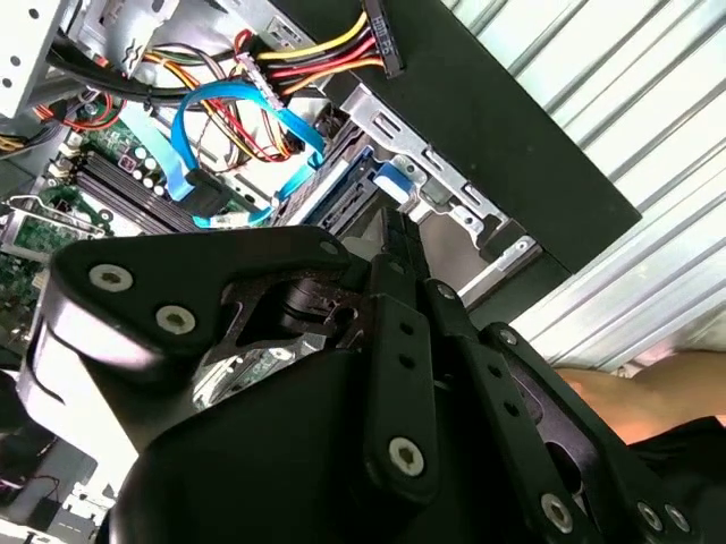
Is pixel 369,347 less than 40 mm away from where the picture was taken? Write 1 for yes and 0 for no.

0

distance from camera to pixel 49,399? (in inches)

3.0 in.

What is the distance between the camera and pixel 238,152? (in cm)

32.2 cm.

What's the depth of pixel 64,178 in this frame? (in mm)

328 mm.

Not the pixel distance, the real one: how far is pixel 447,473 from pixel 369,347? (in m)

0.026 m.

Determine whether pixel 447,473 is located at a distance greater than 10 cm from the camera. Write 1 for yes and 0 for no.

0

